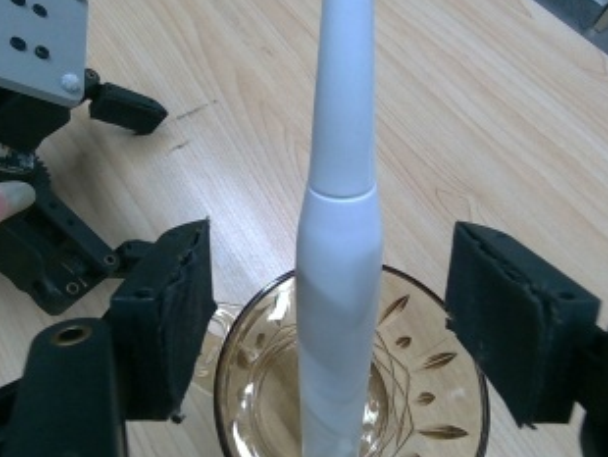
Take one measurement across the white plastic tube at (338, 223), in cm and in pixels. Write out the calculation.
True size ~ 1.6 cm
Endpoints: (301, 223), (379, 223)
Size in pixels = 379 - 301 = 78 px
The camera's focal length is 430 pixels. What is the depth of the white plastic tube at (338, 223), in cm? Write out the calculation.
Distance = focal length * true size / size in pixels = 430 * 1.6 / 78 = 8.8 cm
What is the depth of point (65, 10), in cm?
15.8
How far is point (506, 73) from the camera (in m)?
0.304
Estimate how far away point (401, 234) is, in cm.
25.0
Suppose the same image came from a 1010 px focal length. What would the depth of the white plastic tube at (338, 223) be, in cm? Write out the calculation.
Distance = focal length * true size / size in pixels = 1010 * 1.6 / 78 = 20.7 cm
